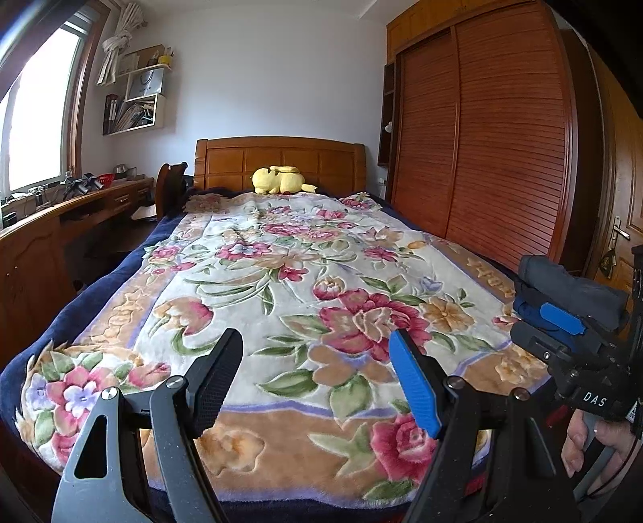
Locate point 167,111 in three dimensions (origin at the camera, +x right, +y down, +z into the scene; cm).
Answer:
(-124.0, -132.8, 149.0)

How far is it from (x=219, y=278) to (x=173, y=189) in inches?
38.85

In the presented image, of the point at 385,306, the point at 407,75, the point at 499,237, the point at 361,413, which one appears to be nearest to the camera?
the point at 361,413

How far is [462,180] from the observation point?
101.8 cm

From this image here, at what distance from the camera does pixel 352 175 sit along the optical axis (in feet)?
6.398

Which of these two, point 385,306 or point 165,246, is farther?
point 165,246

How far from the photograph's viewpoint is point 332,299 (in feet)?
2.036

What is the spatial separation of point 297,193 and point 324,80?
1078 mm

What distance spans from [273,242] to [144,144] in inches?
68.13

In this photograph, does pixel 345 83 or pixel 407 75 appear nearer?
pixel 407 75

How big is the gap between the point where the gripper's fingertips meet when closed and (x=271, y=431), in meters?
0.238

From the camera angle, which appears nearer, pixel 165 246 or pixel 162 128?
pixel 165 246

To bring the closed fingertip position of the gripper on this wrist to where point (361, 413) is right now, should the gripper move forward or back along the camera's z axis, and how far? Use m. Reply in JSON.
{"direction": "forward", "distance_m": 0.186}

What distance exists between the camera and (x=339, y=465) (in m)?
0.233

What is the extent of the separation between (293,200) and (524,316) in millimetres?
1433

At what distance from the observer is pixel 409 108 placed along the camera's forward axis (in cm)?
138.1

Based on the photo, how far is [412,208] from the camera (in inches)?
59.17

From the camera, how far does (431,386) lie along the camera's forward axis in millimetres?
75

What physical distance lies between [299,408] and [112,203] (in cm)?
165.6

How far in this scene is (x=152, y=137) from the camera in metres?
1.555

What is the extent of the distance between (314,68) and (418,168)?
125.6cm

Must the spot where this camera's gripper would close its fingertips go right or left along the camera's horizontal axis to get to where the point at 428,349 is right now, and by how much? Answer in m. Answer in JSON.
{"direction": "right", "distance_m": 0.235}

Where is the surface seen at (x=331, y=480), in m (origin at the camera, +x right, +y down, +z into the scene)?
(0.019, 0.242, 0.209)

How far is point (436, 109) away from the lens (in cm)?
110.7

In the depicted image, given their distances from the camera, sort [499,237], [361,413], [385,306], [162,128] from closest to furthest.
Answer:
[361,413] < [385,306] < [499,237] < [162,128]

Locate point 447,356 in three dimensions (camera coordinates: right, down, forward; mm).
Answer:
(268, 175, 433)

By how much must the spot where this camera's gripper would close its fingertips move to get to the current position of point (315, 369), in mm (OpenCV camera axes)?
(0, 137, 273)
